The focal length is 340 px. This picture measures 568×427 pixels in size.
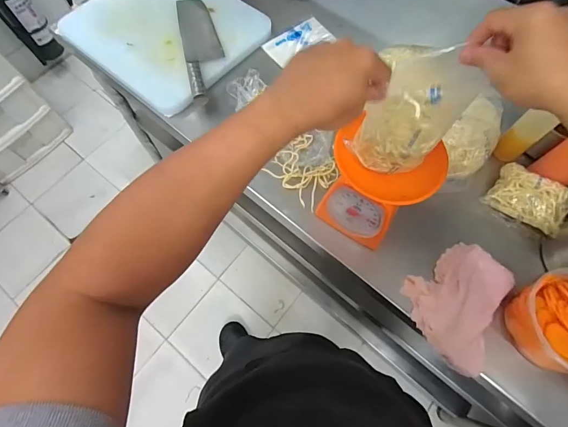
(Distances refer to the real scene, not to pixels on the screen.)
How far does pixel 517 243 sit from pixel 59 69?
7.557ft

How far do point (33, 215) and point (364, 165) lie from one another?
1.719 m

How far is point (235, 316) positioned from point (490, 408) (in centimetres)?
89.3

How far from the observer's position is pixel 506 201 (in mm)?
612

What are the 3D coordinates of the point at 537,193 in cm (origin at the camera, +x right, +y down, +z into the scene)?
(43.3, -3.7, 59.3)

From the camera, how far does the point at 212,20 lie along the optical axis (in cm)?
76.9

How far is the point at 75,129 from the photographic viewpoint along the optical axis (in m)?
1.744

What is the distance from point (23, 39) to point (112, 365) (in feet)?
6.844

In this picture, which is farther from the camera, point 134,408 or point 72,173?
point 72,173

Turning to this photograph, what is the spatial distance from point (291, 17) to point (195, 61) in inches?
14.88

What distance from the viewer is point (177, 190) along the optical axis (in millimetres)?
264

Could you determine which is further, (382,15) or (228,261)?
(228,261)

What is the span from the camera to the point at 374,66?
1.003 feet

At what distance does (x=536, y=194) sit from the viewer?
59.5 centimetres

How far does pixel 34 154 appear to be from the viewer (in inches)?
64.82

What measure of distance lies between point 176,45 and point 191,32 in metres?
0.050

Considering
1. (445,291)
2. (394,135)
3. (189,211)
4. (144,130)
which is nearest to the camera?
(189,211)

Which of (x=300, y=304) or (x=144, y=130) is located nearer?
(x=144, y=130)

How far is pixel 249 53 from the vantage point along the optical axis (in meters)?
0.768

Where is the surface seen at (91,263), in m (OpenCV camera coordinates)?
(-0.141, 0.036, 0.247)

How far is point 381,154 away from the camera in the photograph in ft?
1.448

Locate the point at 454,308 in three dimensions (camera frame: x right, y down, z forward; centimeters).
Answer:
(26.1, 14.4, 53.8)

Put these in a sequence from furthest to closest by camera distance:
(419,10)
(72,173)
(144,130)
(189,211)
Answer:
(72,173) → (144,130) → (419,10) → (189,211)
